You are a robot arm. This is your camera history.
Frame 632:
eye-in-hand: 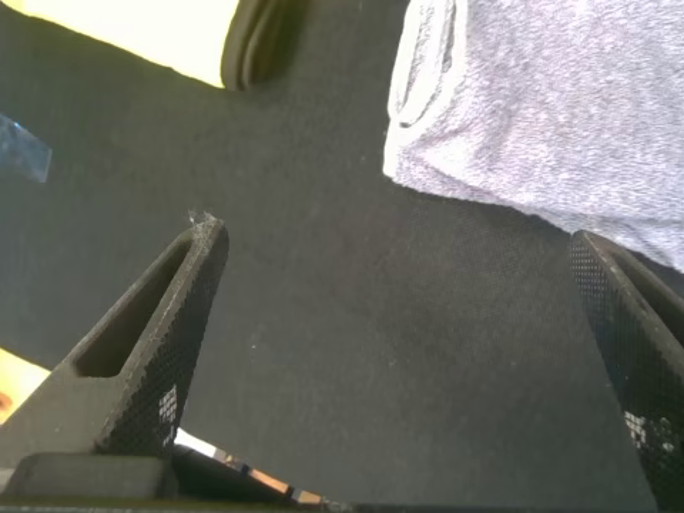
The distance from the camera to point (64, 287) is 32 cm.
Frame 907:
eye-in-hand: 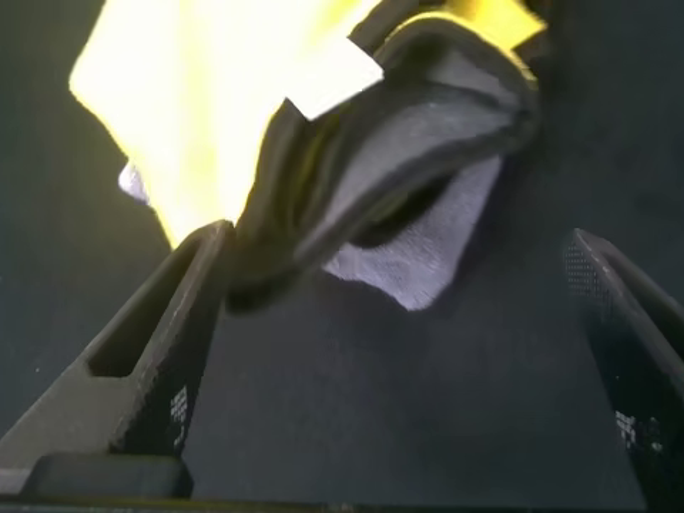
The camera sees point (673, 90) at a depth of 22 cm.
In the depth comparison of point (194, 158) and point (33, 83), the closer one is point (194, 158).
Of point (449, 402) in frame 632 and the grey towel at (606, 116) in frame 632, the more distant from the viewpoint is point (449, 402) in frame 632.
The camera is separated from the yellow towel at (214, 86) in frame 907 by 16 cm.
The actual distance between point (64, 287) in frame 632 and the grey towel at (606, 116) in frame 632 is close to 33 cm.
